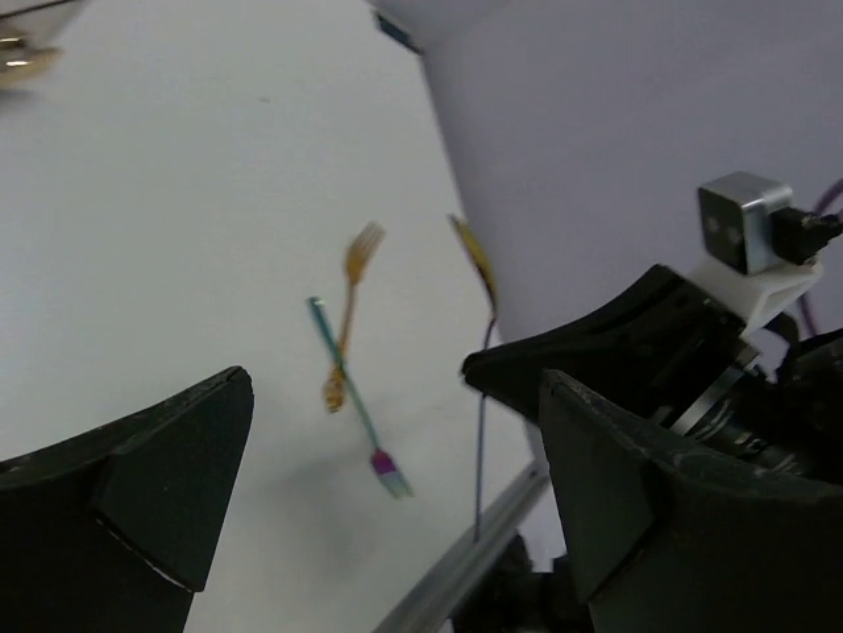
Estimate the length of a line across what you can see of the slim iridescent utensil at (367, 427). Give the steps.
Physical span ≈ 21.1 cm
Edges: (307, 300), (401, 497)
Span in the image = √((401 − 307)² + (497 − 300)²) = 218 px
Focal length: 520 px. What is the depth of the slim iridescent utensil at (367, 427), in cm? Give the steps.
Depth = focal length × physical span / span in the image = 520 × 21.1 / 218 = 50.3 cm
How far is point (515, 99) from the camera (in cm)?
81.1
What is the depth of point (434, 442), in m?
0.579
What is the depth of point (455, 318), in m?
0.694
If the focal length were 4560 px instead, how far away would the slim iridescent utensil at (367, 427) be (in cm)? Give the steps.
Depth = focal length × physical span / span in the image = 4560 × 21.1 / 218 = 441.4 cm
